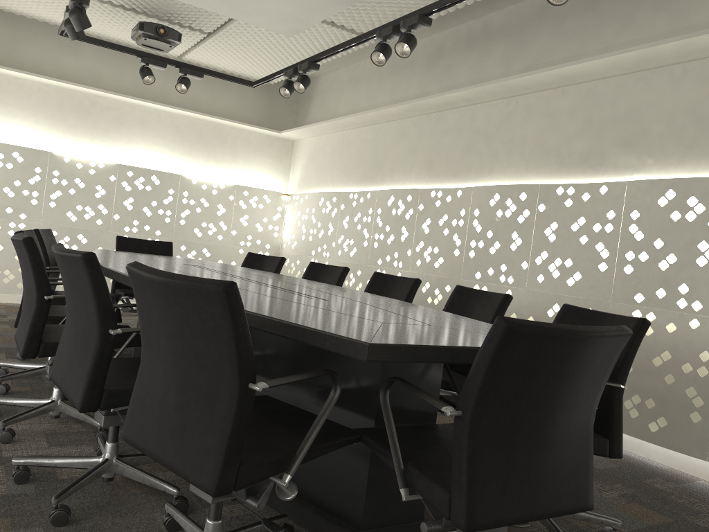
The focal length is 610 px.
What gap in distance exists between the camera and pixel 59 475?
2.01 m

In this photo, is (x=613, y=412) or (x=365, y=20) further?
(x=365, y=20)

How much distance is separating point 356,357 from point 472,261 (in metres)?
3.01

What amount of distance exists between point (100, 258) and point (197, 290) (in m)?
2.12

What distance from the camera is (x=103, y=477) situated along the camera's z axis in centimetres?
195

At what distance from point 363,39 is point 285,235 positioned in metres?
3.60

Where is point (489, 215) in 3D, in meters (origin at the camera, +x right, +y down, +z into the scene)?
(0.90, -0.34, 4.10)

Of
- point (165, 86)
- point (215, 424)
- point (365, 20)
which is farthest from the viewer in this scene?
point (165, 86)

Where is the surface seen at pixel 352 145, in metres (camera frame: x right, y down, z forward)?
(-0.02, -1.14, 5.84)

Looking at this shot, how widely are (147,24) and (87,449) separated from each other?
345 centimetres

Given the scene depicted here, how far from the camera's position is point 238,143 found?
21.6 feet

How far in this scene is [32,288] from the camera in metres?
2.28

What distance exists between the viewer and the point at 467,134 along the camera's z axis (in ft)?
14.7

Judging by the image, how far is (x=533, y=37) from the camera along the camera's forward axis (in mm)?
4027

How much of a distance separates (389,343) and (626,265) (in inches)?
91.7

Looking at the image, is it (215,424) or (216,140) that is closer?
(215,424)

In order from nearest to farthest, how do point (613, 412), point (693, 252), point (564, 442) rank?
point (564, 442) < point (613, 412) < point (693, 252)

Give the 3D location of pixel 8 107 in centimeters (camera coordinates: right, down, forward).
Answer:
(-307, -141, 546)

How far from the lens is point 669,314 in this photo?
3026 mm

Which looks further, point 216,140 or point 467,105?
point 216,140

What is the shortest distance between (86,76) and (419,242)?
3.57m

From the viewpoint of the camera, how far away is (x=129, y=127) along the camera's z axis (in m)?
6.00

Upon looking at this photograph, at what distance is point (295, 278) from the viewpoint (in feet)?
11.6
